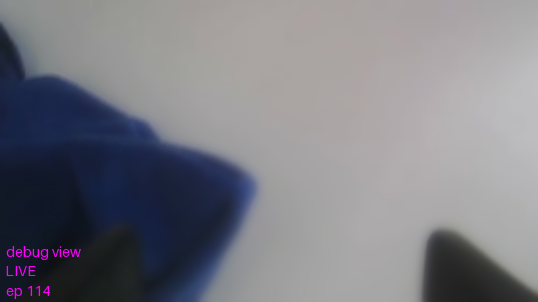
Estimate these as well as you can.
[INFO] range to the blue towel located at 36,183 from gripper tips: 22 cm
